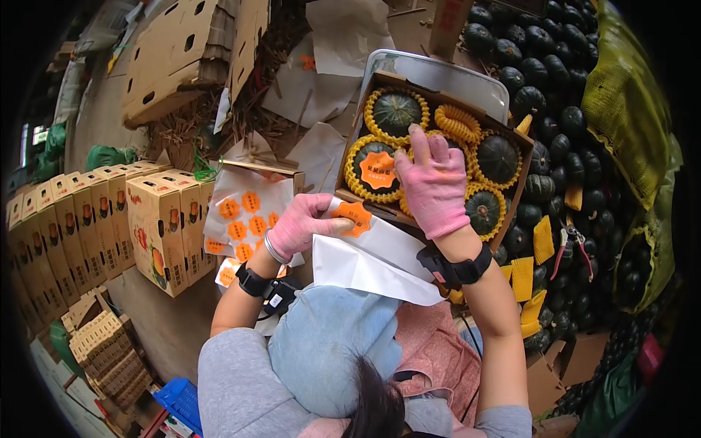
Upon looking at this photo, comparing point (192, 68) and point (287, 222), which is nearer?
point (287, 222)

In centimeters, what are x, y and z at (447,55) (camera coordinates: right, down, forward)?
(21.9, -35.7, 34.4)

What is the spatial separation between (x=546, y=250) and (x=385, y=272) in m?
0.477

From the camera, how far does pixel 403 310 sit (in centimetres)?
40.6

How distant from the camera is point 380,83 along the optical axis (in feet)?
1.029

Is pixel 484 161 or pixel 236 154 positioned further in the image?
pixel 236 154

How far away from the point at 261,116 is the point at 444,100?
0.419m

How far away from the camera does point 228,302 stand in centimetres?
28.5

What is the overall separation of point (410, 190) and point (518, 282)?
438 millimetres

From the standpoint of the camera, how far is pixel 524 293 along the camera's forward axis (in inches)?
16.62

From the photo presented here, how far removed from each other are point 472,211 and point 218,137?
0.612m

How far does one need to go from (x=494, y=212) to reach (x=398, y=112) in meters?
0.230

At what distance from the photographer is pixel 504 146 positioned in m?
0.285

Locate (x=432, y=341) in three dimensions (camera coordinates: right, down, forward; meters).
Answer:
(0.179, 0.248, 0.390)

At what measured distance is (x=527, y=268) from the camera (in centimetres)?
42.1

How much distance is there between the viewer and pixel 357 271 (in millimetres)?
264

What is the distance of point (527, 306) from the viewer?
442mm

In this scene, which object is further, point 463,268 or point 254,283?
point 254,283

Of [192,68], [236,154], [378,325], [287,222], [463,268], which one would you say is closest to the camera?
[378,325]

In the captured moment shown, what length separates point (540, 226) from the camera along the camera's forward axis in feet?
1.230

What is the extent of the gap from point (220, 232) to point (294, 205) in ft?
1.227

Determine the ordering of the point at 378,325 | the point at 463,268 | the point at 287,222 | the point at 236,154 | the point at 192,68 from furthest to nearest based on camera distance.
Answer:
the point at 236,154
the point at 192,68
the point at 287,222
the point at 463,268
the point at 378,325

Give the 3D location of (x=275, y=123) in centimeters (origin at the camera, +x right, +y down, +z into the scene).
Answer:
(-17.3, -24.3, 49.4)
